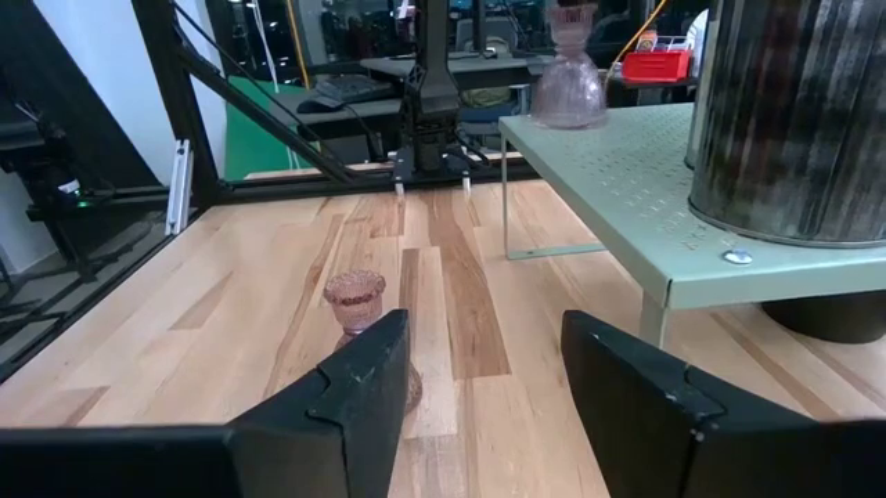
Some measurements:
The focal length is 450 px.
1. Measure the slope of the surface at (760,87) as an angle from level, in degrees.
89
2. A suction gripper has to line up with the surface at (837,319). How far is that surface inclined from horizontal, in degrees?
85
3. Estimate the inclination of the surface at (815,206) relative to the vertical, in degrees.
2
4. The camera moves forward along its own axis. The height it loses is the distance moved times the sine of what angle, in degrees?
26
